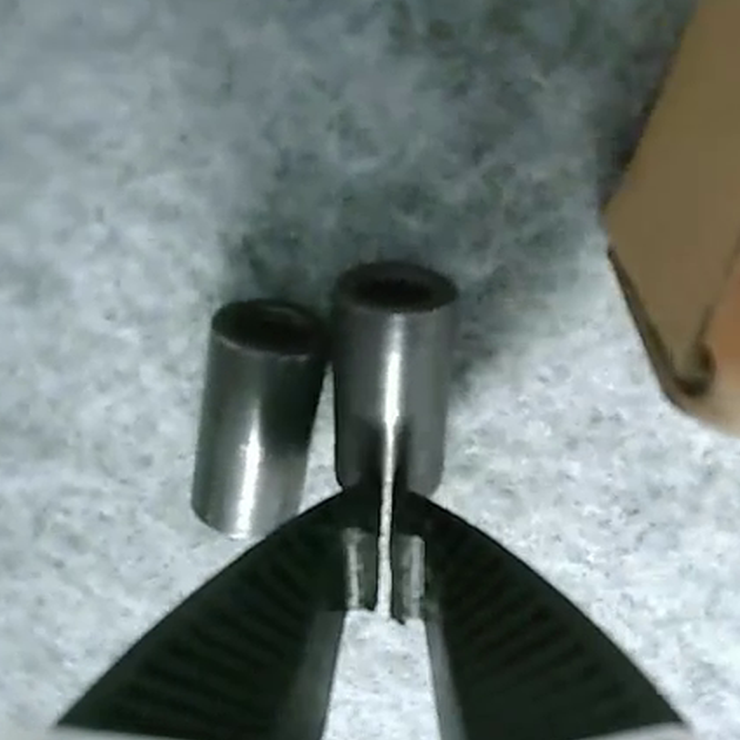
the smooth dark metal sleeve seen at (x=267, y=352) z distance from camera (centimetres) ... 11.1
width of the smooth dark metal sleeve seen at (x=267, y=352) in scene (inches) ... 0.7
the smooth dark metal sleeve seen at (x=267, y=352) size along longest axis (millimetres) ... 37
